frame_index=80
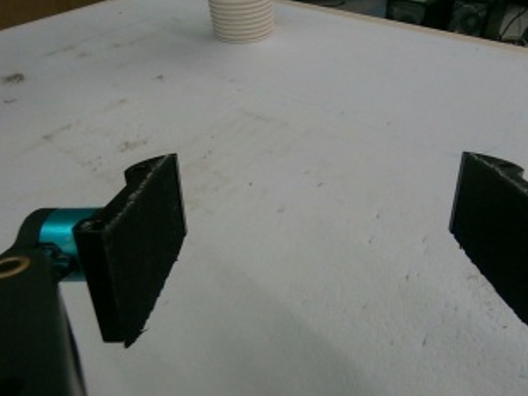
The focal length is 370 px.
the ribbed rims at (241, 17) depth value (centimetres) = 39.9
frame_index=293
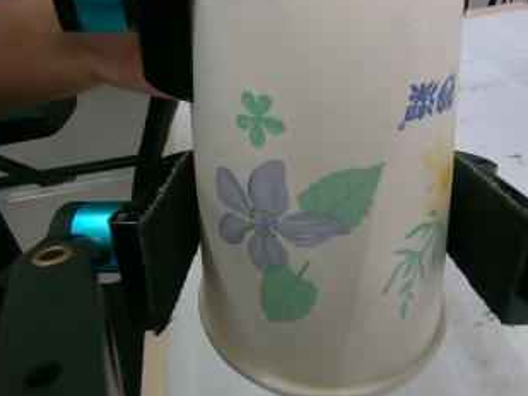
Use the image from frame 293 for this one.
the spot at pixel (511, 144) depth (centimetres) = 27.5
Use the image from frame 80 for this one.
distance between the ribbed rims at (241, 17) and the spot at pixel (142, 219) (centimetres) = 36.9
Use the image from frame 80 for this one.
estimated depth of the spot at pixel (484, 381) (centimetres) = 13.9
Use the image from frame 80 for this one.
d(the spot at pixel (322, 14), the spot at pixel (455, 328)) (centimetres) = 42.5
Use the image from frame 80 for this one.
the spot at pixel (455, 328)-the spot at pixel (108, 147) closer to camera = spot at pixel (455, 328)
